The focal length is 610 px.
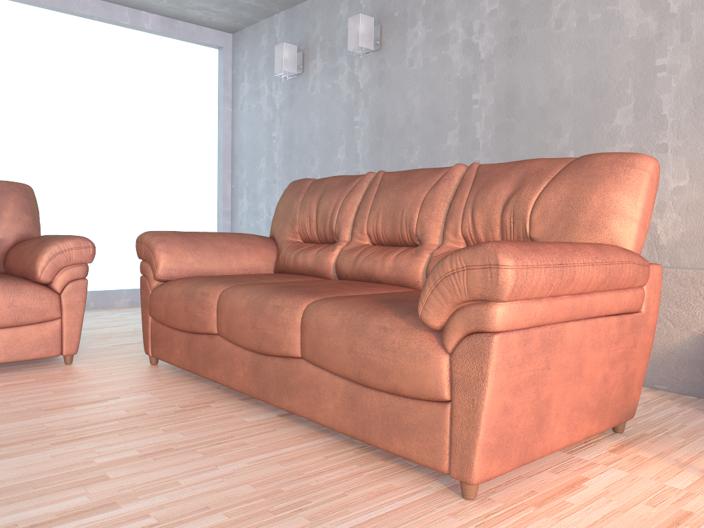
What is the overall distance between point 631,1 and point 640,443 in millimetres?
2084

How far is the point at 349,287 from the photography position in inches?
92.3

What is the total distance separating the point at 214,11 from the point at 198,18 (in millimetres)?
250

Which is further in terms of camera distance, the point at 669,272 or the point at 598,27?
the point at 598,27

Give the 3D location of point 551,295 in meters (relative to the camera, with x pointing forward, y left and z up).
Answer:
(1.54, -0.50, -0.08)

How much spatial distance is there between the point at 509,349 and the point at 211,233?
2.05 m

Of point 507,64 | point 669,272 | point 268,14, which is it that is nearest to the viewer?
point 669,272

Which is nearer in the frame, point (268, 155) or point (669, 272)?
point (669, 272)

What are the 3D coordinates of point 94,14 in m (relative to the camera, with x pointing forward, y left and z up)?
(4.83, 2.04, 1.98)

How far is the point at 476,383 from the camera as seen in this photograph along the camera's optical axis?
148cm

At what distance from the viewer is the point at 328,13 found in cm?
459

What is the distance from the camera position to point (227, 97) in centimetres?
565

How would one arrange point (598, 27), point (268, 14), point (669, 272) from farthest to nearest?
point (268, 14), point (598, 27), point (669, 272)

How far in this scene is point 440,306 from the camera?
1550 millimetres

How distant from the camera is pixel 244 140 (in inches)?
217

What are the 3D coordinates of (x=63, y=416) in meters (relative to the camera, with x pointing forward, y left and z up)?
(2.16, 1.02, -0.54)

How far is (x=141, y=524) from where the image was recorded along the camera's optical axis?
1.38m

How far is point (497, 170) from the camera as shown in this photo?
2388mm

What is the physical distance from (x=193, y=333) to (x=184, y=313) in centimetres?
10

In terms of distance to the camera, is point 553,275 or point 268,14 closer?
point 553,275

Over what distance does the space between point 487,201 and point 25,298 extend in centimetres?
209

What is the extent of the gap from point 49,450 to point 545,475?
4.77 feet

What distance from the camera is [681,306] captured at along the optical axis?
2598mm
